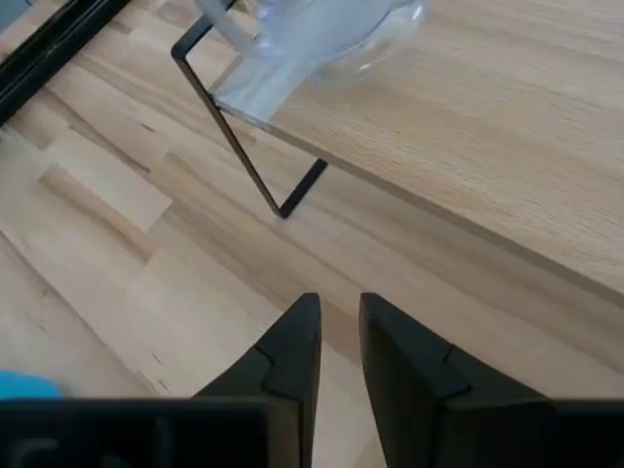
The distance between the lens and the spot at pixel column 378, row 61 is 8.9 inches.
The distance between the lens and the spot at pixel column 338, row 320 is 12.7 inches.
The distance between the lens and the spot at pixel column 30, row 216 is 17.7 inches.
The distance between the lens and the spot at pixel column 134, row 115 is 19.0 inches.
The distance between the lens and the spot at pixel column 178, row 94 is 18.9 inches.
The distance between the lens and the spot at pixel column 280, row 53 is 9.8 inches.
